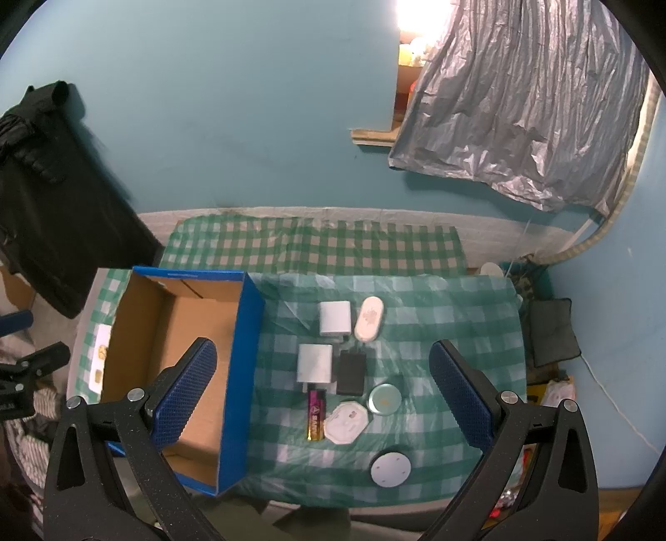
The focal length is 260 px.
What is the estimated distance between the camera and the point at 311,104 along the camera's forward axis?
1.805ft

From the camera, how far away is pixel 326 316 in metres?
0.389

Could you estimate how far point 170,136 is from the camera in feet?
2.064

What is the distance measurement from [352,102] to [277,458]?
0.746m

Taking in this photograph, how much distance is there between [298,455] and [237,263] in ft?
2.320

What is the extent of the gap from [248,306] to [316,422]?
0.642ft

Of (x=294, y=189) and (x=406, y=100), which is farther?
(x=294, y=189)

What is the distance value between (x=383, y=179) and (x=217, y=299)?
0.598 metres

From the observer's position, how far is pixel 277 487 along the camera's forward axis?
0.910 ft

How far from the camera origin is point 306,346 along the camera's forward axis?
365mm

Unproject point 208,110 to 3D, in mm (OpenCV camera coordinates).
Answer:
(-313, -437, 561)

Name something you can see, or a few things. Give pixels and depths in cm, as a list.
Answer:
- round white disc [390, 468]: 26.8 cm
- teal round tin [384, 399]: 29.2 cm
- white oval case [369, 319]: 38.3 cm
- purple lighter [316, 415]: 33.1 cm
- white octagonal box [346, 422]: 31.4 cm
- green checked tablecloth [450, 316]: 39.6 cm

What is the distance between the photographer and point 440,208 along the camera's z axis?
823 millimetres

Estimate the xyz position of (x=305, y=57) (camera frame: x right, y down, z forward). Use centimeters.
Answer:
(-3.7, -47.8, 43.3)

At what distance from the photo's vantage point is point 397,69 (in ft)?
1.430

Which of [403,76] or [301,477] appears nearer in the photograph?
[301,477]

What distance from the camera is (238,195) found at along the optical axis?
34.54 inches

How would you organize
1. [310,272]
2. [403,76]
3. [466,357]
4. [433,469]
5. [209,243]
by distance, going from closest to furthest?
[433,469]
[466,357]
[403,76]
[310,272]
[209,243]
